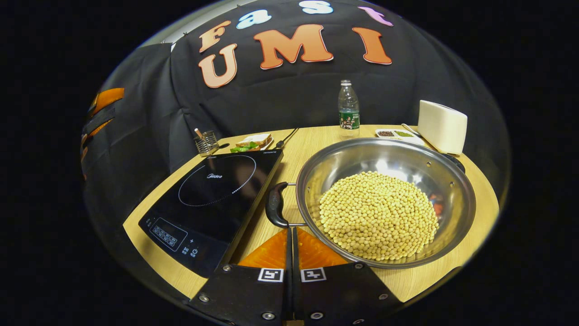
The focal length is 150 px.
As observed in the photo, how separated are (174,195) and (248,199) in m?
0.18

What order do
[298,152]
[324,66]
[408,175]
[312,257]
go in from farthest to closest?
[324,66] → [298,152] → [408,175] → [312,257]

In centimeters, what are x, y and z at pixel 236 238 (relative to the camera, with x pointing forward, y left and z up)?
(15.4, 6.8, -10.4)

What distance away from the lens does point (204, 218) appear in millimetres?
178

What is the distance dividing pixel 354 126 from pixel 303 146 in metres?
0.19

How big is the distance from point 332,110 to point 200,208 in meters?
0.70

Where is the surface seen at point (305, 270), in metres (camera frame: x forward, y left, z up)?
(0.068, -0.010, -0.074)

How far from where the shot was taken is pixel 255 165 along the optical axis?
307 millimetres

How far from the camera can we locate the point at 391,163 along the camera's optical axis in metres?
0.26

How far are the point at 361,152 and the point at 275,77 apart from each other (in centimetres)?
61.2

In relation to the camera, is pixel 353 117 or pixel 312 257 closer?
pixel 312 257

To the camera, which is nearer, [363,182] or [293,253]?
[293,253]

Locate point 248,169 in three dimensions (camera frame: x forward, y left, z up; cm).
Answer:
(29.7, 8.8, -0.7)

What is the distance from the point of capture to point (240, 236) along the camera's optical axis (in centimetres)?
16.4

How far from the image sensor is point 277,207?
165 millimetres

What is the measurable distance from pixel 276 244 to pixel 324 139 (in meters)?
0.48

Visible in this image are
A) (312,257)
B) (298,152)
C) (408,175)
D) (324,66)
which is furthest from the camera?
(324,66)

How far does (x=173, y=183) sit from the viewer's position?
40.6cm

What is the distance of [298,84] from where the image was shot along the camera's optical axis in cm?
60.3

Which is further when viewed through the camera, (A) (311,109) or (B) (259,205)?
(A) (311,109)

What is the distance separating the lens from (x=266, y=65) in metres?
0.56

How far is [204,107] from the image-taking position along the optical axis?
2.472ft

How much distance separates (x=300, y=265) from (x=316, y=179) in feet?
0.59
